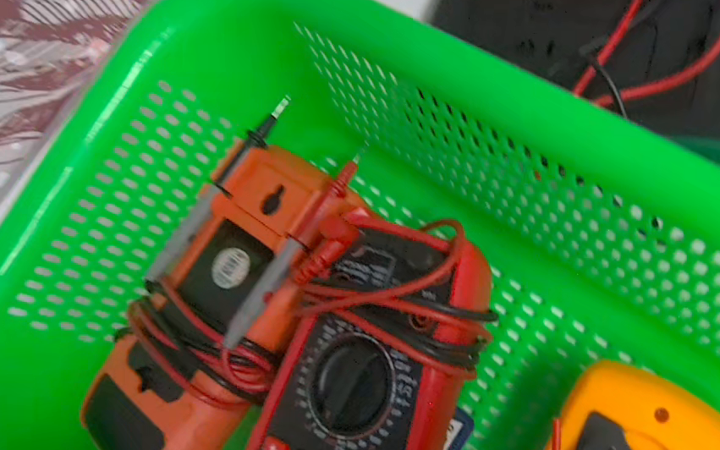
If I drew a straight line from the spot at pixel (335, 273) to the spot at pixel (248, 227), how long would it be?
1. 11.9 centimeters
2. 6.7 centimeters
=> 2
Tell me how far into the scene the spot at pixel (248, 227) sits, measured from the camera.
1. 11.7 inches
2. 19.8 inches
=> 1
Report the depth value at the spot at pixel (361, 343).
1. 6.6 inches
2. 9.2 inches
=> 2
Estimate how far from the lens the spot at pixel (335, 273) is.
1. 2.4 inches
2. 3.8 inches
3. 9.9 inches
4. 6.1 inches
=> 3
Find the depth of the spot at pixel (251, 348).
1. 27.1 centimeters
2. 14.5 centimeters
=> 1
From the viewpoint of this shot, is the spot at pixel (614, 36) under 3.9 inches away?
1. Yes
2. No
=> 2
